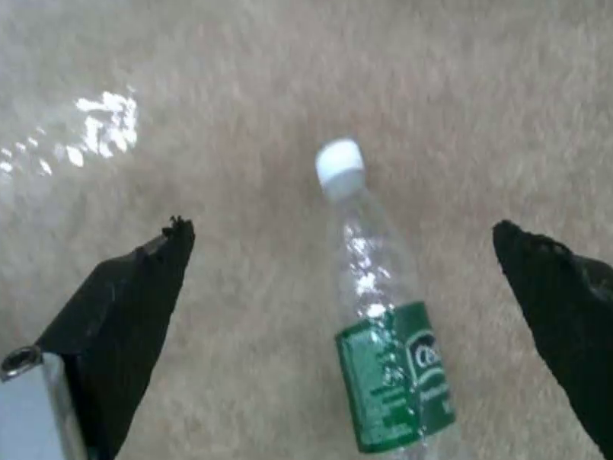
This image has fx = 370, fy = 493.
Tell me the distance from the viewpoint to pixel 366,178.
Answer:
289 millimetres
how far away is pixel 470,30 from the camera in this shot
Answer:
305 millimetres
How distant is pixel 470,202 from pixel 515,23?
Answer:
125 millimetres
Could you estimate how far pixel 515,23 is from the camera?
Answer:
304 millimetres
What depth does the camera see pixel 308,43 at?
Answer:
313 millimetres
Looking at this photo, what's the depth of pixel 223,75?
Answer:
313 millimetres
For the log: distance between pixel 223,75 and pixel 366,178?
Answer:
136 millimetres
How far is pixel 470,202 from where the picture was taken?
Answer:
280 millimetres
